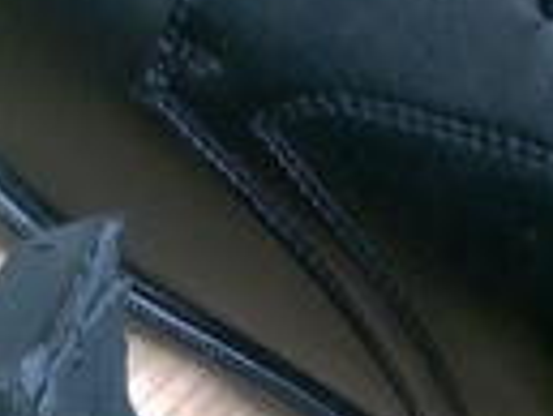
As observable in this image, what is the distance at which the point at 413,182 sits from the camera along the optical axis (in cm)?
12.6

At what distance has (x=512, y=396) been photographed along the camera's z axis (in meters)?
0.116

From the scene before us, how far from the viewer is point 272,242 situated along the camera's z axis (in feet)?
0.467

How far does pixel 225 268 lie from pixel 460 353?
0.044 meters

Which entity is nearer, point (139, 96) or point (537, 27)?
point (537, 27)

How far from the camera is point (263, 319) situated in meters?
0.155

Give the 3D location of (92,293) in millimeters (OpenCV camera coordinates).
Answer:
(-18, 9, 92)

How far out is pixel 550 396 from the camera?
0.364ft

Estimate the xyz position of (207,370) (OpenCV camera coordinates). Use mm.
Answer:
(-14, 33, 185)

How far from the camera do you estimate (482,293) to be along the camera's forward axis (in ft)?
0.363

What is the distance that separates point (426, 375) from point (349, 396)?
22 millimetres

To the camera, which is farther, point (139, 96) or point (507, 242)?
point (139, 96)

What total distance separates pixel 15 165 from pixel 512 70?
0.306ft

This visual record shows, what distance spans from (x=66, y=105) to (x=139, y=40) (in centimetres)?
2.0

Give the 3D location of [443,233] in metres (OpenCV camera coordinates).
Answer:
(0.022, 0.004, 0.125)

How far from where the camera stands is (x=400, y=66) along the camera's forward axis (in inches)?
4.96

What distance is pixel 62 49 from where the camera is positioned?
0.496 ft

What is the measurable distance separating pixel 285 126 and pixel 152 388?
0.232ft

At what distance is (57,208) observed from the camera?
17.0 centimetres
